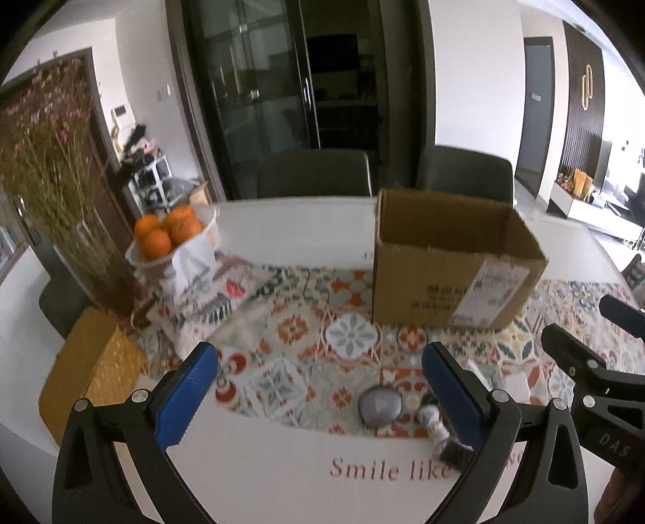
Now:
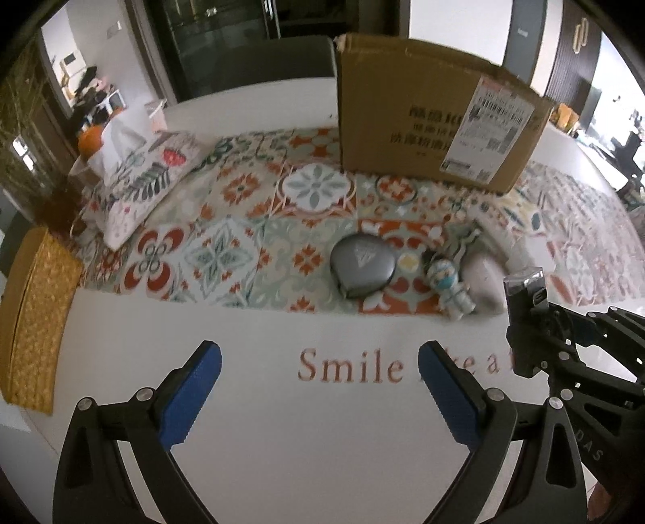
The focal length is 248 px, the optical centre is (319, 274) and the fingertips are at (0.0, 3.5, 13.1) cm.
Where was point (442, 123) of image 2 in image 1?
[452, 294]
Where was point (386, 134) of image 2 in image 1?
[408, 302]
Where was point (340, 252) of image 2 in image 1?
[365, 399]
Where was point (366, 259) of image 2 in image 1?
[382, 406]
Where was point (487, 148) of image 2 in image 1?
[487, 305]
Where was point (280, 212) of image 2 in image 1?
[324, 357]
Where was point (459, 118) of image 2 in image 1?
[465, 290]
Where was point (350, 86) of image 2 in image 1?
[383, 270]
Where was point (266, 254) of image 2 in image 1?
[313, 391]
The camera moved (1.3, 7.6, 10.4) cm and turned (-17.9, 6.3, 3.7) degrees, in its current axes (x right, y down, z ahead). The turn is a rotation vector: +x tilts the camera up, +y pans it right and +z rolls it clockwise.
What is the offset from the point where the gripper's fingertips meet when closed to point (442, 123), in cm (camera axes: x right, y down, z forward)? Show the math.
Same point in image 1: (452, 294)
Lens distortion: too large to triangulate
Depth by eye ≈ 19.3 cm
Right of the camera ≈ 12.4 cm
Down from the camera ≈ -15.2 cm
From the fingertips = (right, down, depth) − fingertips = (12.4, -15.2, 19.3) − (0.0, 3.5, 13.1) = (12.4, -18.7, 6.2) cm
Between the fingers? no
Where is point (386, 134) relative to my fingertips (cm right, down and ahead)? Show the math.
Same point in image 1: (408, 302)
Lens distortion: too large to triangulate
Depth by eye ≈ 22.2 cm
Right of the camera ≈ 7.0 cm
Down from the camera ≈ -14.5 cm
From the fingertips = (right, down, depth) − fingertips = (7.0, -14.5, 22.2) − (0.0, 3.5, 13.1) = (7.0, -18.0, 9.1) cm
Between the fingers? no
